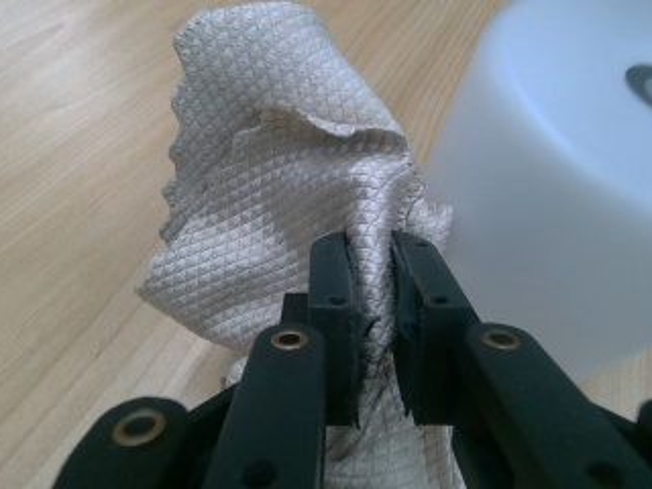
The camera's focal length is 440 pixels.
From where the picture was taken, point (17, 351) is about 16.3 cm away.
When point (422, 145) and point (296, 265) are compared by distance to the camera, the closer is point (296, 265).
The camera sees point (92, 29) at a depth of 26.7 cm.
